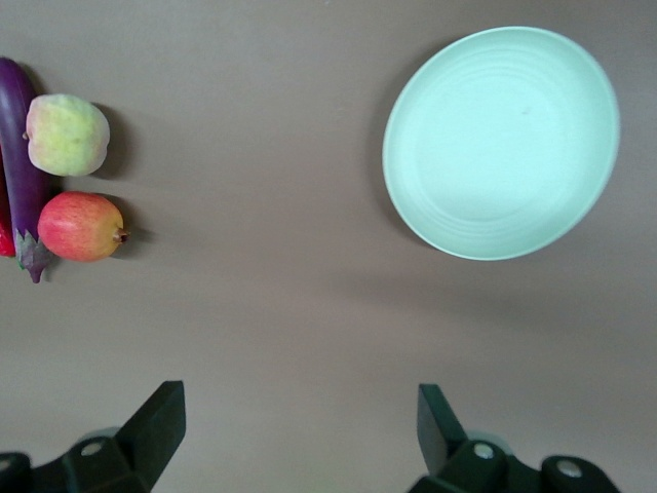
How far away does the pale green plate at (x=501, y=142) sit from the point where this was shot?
0.407 m
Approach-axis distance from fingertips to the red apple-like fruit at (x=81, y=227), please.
0.249 m
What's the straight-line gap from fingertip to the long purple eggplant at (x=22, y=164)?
0.430 m
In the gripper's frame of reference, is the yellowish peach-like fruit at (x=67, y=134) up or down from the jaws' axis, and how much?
up 0.143 m
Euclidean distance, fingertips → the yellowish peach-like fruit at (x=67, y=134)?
0.360 m
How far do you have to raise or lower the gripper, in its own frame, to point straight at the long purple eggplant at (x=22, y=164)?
up 0.118 m
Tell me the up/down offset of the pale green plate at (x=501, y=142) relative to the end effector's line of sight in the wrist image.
up 0.139 m
